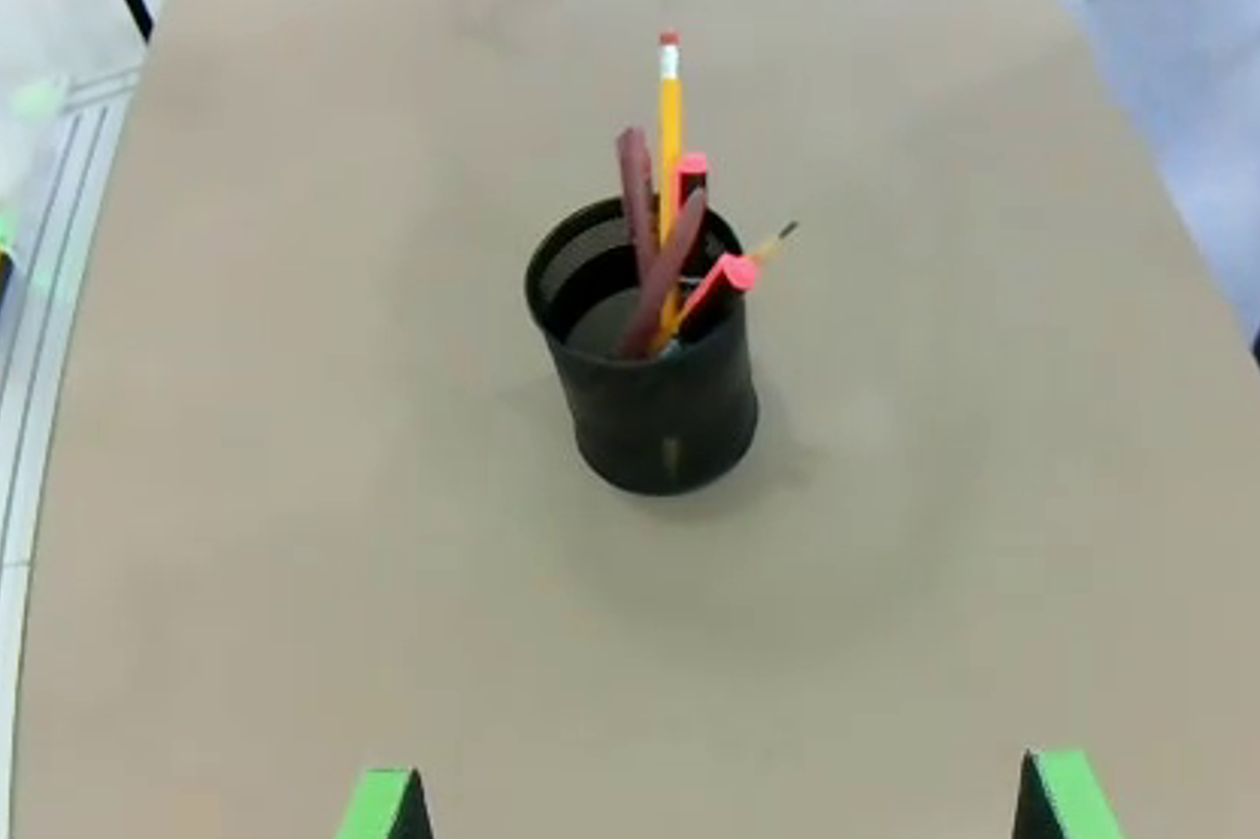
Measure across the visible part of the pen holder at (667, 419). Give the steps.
True size ~ 12.2 cm
Edges: (602, 205), (699, 485)
Apparent size = sqrt((699 - 602)**2 + (485 - 205)**2) = 296 px
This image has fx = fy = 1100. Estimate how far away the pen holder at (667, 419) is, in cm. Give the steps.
Distance from the camera = focal length * true size / apparent size = 1100 * 12.2 / 296 = 45.3 cm
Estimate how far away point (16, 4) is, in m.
1.520
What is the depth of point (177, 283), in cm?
56.0
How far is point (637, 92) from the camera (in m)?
0.597
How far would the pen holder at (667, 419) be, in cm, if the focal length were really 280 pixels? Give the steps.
Distance from the camera = focal length * true size / apparent size = 280 * 12.2 / 296 = 11.5 cm
